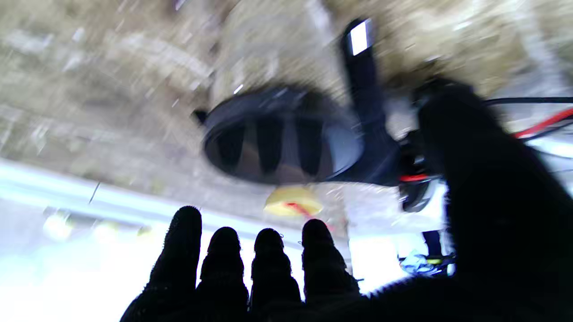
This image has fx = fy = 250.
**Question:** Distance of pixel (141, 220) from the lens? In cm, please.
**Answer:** 55.0 centimetres.

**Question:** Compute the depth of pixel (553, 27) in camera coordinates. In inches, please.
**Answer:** 6.4 inches.

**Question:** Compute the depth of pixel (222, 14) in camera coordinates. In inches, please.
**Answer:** 6.2 inches.

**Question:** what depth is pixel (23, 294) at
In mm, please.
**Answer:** 407 millimetres.

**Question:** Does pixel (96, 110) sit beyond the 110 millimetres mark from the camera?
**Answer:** Yes.

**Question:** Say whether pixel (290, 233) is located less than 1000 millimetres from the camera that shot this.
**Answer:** Yes.

